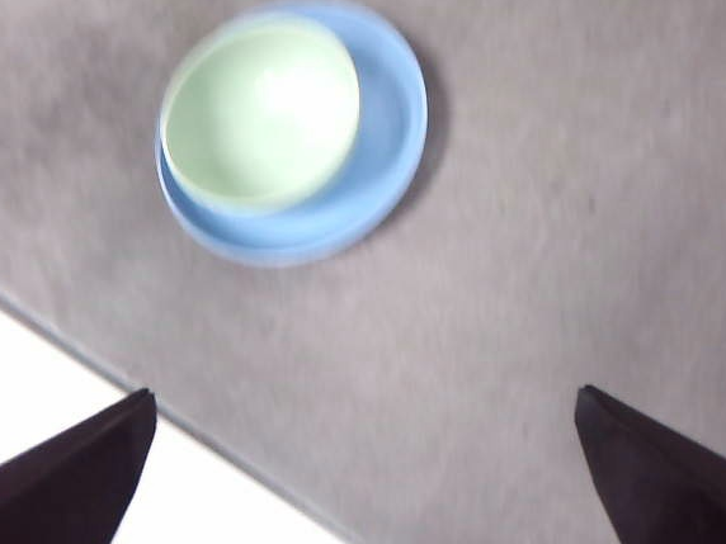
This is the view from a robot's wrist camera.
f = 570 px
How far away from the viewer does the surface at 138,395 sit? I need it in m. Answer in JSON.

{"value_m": 0.119}

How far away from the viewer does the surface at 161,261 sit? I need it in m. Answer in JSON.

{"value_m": 0.429}

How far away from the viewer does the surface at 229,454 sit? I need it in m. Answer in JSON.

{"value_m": 0.380}

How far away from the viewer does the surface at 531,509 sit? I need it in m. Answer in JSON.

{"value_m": 0.329}

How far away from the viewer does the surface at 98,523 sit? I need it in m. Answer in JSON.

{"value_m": 0.102}

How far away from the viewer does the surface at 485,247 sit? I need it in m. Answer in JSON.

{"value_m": 0.373}

